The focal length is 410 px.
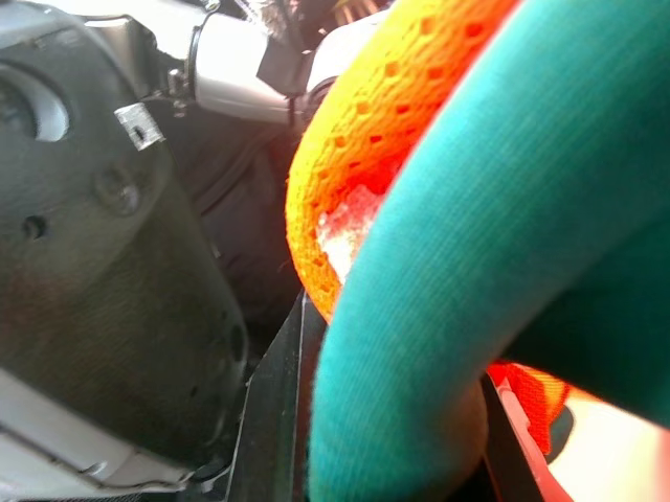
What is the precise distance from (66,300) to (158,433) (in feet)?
0.288

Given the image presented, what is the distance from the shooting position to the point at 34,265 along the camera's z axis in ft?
0.520

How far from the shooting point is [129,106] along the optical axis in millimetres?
215

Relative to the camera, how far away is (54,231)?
16.7cm

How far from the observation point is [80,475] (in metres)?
0.185

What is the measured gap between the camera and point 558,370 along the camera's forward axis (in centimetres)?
6.1

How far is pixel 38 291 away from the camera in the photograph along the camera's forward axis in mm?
159

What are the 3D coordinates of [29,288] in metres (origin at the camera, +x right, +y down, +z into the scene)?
(-0.114, 0.014, 0.156)

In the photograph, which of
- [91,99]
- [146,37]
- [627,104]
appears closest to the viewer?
[627,104]

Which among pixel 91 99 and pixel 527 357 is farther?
pixel 91 99

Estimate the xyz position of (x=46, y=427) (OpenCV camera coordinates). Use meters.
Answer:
(-0.116, 0.073, 0.168)

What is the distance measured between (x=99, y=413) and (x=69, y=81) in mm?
154

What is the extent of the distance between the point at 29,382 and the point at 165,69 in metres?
0.228

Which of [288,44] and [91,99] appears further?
[288,44]

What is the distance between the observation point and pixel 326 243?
65mm

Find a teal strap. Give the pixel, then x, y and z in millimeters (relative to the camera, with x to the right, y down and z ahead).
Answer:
(472,263), at (16, 1, 46)

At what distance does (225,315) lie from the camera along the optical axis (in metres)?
0.281

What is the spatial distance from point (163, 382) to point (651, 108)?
0.227 metres
